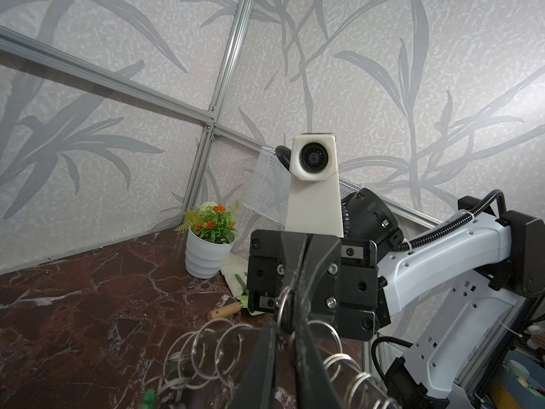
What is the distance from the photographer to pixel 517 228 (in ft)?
0.87

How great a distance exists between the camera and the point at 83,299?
18.42 inches

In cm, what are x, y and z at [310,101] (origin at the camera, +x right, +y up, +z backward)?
(12.3, 30.4, -71.9)

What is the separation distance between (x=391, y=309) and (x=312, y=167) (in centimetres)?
20.7

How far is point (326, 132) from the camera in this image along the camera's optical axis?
2.325 feet

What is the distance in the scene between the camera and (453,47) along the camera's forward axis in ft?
1.88

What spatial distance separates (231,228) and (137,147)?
32.8cm

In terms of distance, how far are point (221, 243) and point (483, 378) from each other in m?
0.77

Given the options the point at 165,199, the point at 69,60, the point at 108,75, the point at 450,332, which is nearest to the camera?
the point at 450,332

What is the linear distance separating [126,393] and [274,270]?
1.139 ft

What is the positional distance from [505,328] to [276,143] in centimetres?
79.1

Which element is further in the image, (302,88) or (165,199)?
(165,199)

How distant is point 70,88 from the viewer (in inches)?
18.54

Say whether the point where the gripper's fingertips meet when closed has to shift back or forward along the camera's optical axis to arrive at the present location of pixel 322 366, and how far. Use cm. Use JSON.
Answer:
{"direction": "back", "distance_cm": 2.5}

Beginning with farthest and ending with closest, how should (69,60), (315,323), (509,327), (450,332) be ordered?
(509,327) → (69,60) → (450,332) → (315,323)

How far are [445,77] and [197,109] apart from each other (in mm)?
709

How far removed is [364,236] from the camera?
24.3cm

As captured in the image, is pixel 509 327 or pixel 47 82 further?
pixel 509 327

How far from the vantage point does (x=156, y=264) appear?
24.93 inches

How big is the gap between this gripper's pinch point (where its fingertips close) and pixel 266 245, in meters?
0.09

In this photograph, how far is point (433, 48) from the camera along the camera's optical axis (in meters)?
0.59

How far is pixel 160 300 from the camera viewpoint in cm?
53.2

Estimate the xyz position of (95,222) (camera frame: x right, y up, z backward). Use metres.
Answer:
(-0.458, -0.043, -0.624)

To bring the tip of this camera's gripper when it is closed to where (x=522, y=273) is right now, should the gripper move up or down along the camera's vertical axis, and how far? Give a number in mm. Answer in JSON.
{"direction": "down", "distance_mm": 32}

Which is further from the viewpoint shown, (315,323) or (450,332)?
(450,332)

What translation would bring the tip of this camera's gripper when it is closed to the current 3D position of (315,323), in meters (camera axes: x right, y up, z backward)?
(0.022, -0.016, -0.042)

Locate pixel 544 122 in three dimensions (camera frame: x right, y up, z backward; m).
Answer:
(0.661, 0.186, -0.519)
